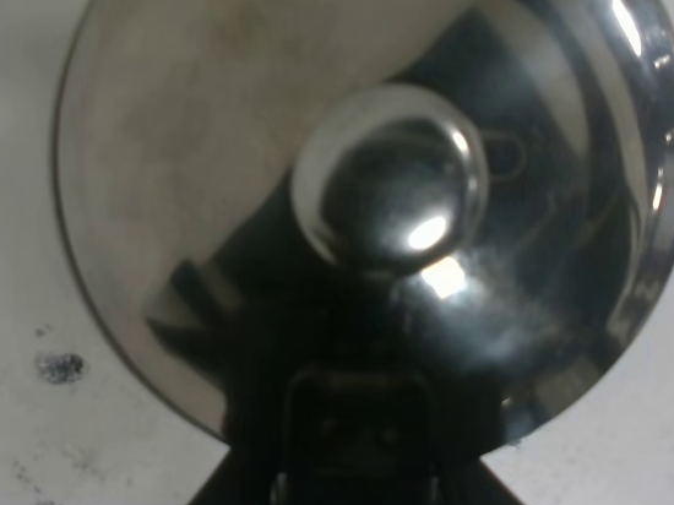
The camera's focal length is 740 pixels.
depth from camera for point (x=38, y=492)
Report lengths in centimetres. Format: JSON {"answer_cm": 19}
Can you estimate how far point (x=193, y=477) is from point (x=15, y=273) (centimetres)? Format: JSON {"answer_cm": 7}
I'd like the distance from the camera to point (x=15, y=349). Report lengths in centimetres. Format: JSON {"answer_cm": 19}
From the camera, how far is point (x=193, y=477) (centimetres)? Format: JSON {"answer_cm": 19}
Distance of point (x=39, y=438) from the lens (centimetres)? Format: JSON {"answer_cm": 19}
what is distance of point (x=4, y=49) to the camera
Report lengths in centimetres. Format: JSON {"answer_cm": 18}
